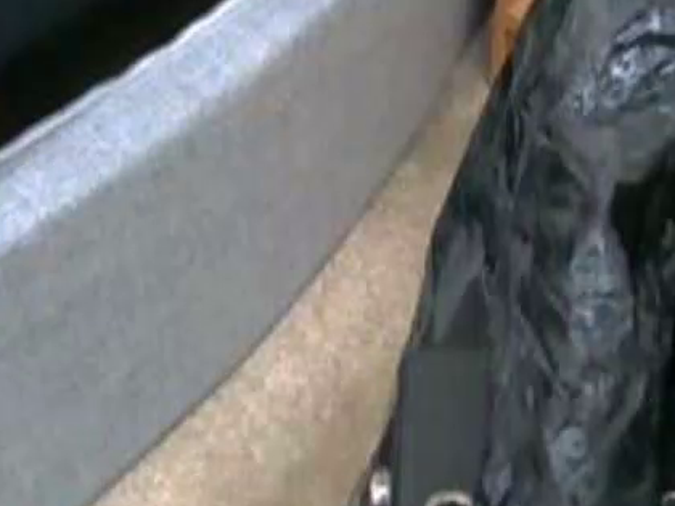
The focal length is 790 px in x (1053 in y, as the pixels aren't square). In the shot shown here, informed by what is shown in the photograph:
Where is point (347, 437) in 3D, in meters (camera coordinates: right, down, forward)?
(0.009, 0.097, 0.549)

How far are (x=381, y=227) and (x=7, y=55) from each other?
1.068 ft

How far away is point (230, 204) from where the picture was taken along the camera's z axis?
0.52 metres

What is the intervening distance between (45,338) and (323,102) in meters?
0.22

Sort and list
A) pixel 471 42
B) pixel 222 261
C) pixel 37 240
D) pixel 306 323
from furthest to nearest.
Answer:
1. pixel 471 42
2. pixel 306 323
3. pixel 222 261
4. pixel 37 240

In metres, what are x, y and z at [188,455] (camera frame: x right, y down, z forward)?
(-0.099, 0.104, 0.545)

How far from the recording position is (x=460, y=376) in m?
0.11

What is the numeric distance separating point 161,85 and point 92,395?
0.471 feet

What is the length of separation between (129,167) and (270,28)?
4.81 inches

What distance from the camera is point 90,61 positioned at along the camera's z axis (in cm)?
45.1

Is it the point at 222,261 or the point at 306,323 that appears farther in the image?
the point at 306,323

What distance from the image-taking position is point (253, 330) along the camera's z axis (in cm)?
58.0

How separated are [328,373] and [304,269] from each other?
6.5cm

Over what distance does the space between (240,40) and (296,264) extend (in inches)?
5.63

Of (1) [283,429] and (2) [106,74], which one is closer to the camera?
(2) [106,74]

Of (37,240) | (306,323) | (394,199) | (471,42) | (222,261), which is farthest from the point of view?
(471,42)

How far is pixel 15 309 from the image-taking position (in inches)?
16.73

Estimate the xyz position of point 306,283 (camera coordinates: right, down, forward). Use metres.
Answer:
(-0.022, 0.018, 0.615)

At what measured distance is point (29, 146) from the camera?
0.43 metres

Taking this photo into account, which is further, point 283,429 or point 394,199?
point 394,199

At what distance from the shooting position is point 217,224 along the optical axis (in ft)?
1.68

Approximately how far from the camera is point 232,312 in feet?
1.82

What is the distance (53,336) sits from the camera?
1.473 feet
